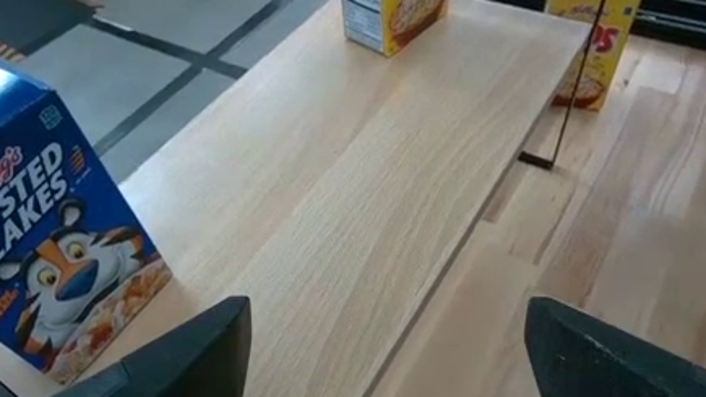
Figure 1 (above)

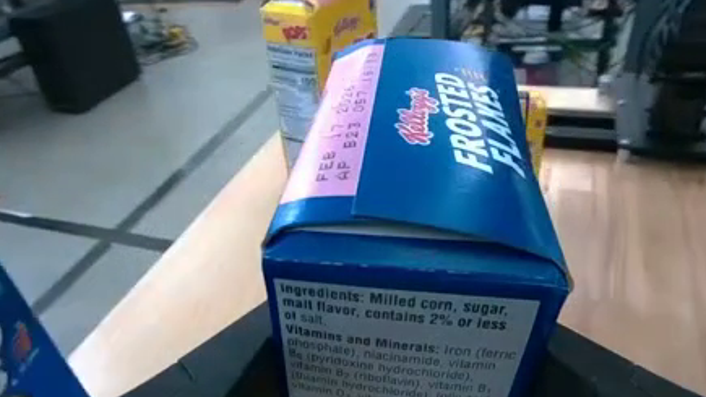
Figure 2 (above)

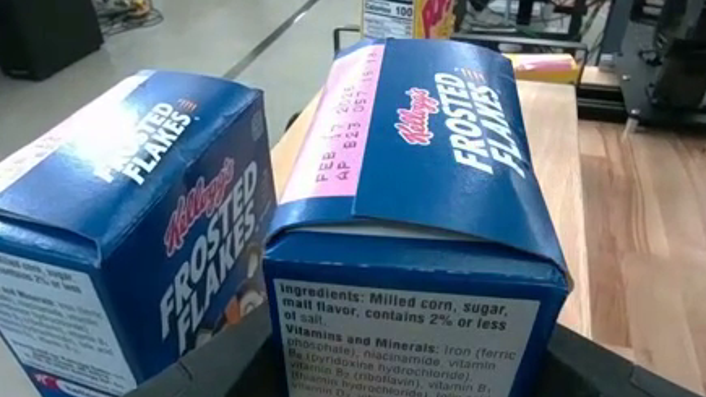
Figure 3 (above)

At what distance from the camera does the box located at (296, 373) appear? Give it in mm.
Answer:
86 millimeters
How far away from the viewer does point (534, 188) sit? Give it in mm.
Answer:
83 millimeters
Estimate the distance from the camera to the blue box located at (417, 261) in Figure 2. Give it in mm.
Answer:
69 millimeters
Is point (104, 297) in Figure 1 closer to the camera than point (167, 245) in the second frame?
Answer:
yes
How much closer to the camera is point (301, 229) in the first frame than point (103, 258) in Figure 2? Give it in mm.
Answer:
1684 millimeters
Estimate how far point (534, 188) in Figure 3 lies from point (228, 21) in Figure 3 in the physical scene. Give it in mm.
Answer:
4057 millimeters
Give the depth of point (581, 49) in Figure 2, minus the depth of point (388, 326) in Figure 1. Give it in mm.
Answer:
2480 millimeters
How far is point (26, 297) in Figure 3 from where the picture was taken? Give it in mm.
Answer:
107 millimeters
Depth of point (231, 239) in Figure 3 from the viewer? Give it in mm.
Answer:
142 millimeters
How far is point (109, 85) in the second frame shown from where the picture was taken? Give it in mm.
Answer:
3282 millimeters
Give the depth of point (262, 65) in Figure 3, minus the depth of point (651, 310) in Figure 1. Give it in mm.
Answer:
2764 millimeters
